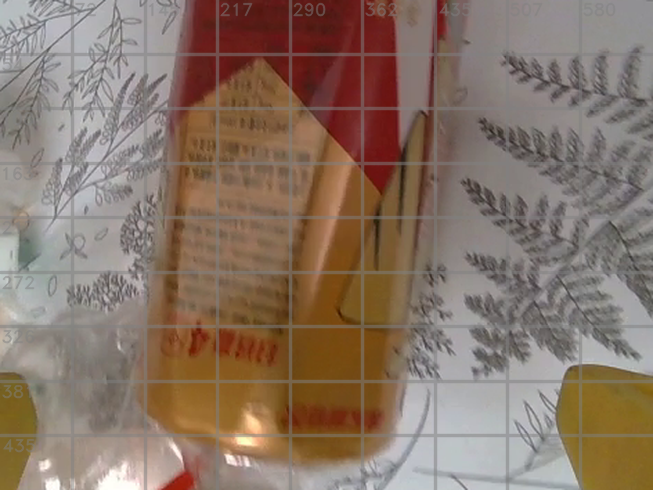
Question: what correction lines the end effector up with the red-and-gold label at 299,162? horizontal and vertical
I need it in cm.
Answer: right by 0.1 centimeters, up by 3.2 centimeters

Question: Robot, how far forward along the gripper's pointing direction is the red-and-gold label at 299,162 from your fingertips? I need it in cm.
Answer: approx. 2.7 centimeters

